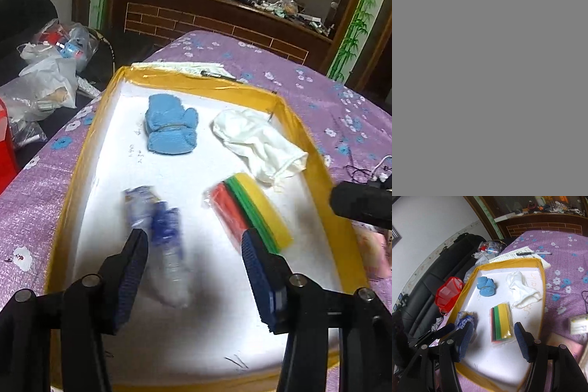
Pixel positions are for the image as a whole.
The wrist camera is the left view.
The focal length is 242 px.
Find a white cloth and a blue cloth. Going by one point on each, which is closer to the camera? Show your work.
White cloth: at (259, 142), depth ~ 25.2 cm
Blue cloth: at (171, 131), depth ~ 22.8 cm
Comparison: 22.8 < 25.2
Closer to the camera: blue cloth
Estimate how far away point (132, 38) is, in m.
1.091
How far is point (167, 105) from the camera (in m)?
0.226
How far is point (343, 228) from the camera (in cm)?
19.1
